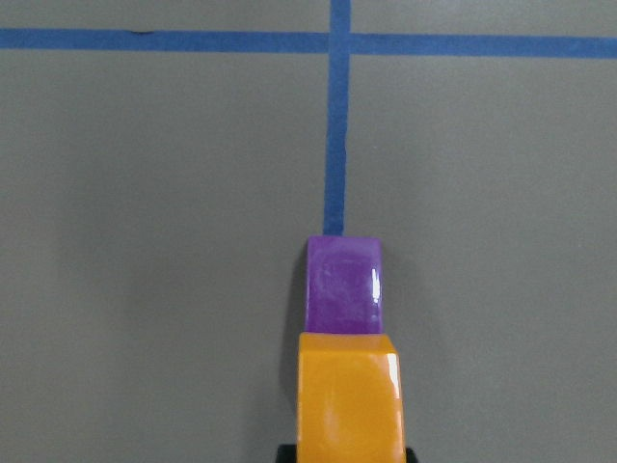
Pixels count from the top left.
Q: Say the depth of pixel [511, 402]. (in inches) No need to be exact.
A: Depth: 8 in.
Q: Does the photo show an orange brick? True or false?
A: true
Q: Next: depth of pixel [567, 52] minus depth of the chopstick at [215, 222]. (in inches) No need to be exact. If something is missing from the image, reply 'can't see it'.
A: can't see it
